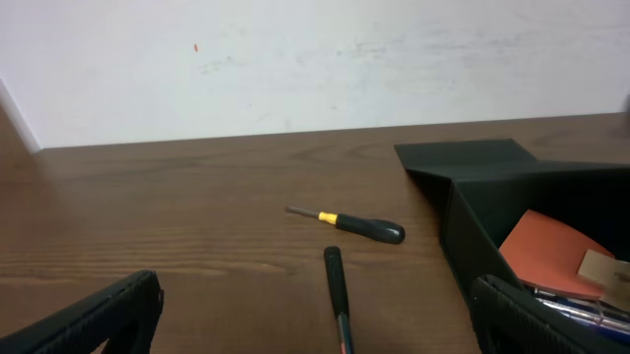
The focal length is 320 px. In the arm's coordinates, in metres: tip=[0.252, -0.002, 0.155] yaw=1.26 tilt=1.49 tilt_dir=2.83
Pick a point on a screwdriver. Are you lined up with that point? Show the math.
Screwdriver: pixel (381, 230)
Going straight down, the gripper lands: below the picture
Error right in the picture ≈ 0.060 m
Error up in the picture ≈ 0.203 m
Picture right, in the arm's axes = (cos(yaw), sin(yaw)) = (cos(1.26), sin(1.26)) = (0.306, 0.952)
Picture up, in the arm's axes = (-sin(yaw), cos(yaw)) = (-0.952, 0.306)
Move = error right × picture right + error up × picture up = 0.060 × (0.306, 0.952) + 0.203 × (-0.952, 0.306) = (-0.175, 0.119) m
Goal = tip + move = (0.252, -0.002) + (-0.175, 0.119) = (0.077, 0.117) m
Length of the move = √((-0.175)² + 0.119²) = 0.212 m
Lined up (within 0.02 m)? 0.212 ≥ 0.02, so no
